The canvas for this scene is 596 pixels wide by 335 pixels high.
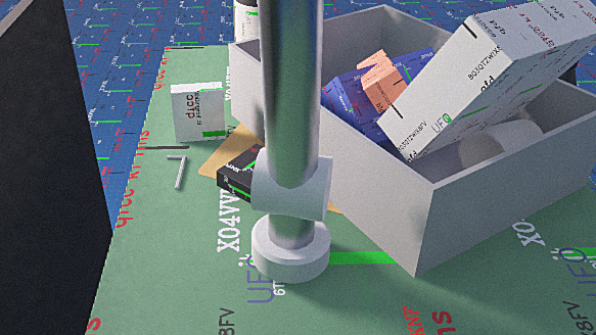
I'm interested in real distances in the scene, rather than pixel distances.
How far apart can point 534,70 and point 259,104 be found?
1.151 feet

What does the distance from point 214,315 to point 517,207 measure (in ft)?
1.210

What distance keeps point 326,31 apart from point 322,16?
0.481 meters

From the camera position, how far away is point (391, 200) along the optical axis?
23.39 inches

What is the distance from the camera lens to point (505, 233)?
668 millimetres

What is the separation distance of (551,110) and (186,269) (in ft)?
1.660

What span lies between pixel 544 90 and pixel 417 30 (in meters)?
0.226

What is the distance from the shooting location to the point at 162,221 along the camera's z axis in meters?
0.660

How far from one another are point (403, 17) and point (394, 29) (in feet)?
0.098

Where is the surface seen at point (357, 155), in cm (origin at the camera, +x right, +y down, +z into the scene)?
(6.5, -1.3, 61.8)

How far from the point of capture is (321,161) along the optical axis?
1.771ft

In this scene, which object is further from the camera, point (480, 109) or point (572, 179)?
point (572, 179)

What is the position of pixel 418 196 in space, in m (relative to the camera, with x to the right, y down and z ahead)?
(0.118, 0.028, 0.555)

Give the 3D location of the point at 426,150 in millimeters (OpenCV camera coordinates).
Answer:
(141, -19, 620)

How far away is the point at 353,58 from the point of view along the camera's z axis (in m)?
0.950

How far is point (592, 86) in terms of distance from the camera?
8.491 feet

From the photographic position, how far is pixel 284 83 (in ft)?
1.441

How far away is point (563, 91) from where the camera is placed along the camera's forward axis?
720 mm

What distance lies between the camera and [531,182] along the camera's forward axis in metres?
0.648
